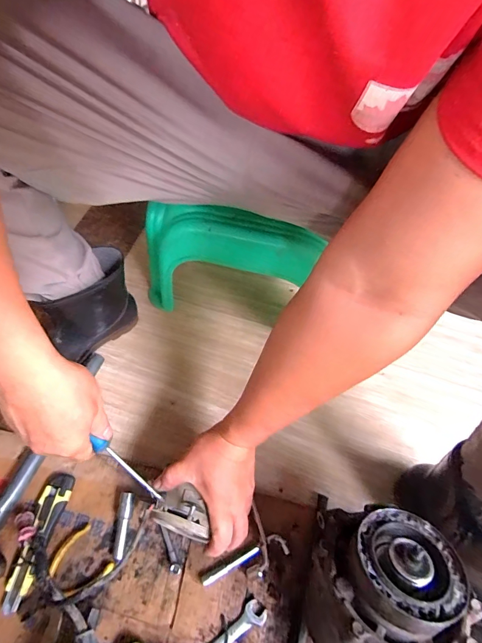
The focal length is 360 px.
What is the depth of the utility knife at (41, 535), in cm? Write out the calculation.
Edges: (61, 472), (2, 612)
Actual span across the view: about 20.5 cm
Apparent span = sqrt((61 - 2)^2 + (612 - 472)^2) = 152 px
Distance from the camera = focal length * actual span / apparent span = 360 * 20.5 / 152 = 48.6 cm
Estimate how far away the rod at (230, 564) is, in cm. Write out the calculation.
Edges: (200, 581), (259, 545)
Actual span across the view: about 9.0 cm
Apparent span = sqrt((259 - 200)^2 + (581 - 545)^2) = 69 px
Distance from the camera = focal length * actual span / apparent span = 360 * 9.0 / 69 = 47.0 cm
